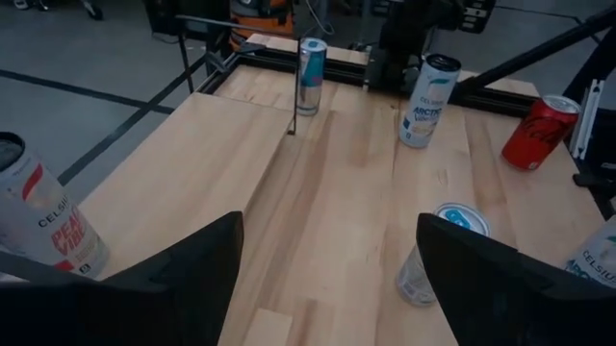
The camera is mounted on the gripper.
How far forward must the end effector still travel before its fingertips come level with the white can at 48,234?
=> Approx. 13.2 centimetres
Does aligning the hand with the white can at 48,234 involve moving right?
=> No
